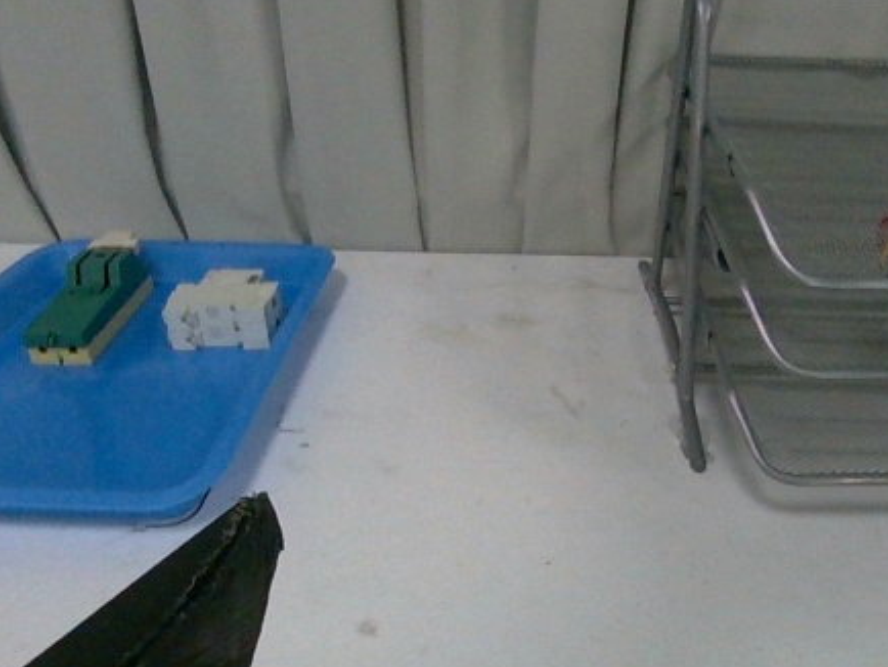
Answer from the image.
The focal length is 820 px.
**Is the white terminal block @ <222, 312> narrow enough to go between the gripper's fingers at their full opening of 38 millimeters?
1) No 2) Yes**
1

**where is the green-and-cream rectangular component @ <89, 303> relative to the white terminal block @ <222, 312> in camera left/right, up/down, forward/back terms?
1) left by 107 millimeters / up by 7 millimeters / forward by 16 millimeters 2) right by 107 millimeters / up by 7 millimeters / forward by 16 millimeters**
1

